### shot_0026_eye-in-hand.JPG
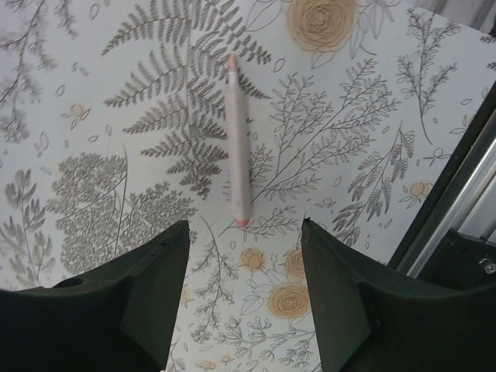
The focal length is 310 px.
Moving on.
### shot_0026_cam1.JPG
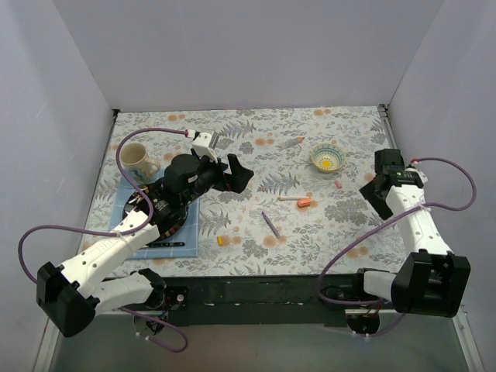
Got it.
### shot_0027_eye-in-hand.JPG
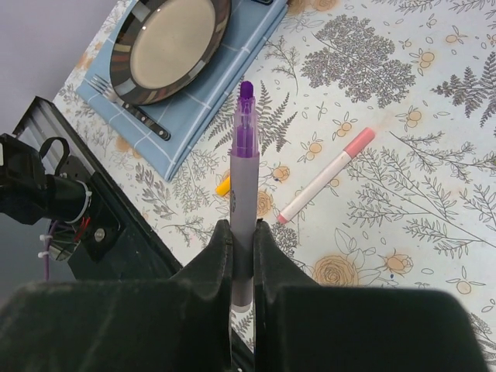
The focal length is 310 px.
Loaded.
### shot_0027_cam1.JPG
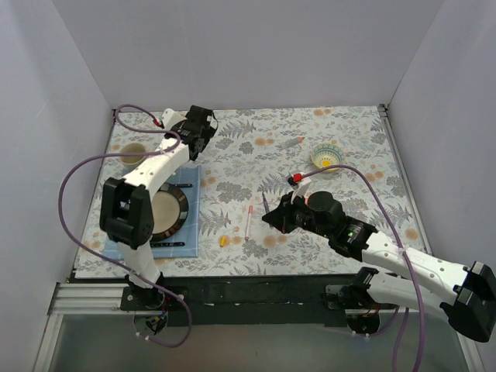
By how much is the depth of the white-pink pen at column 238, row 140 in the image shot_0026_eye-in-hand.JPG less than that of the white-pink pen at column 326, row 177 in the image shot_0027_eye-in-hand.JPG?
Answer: 96 mm
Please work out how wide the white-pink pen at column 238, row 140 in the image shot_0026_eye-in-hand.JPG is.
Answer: 14 mm
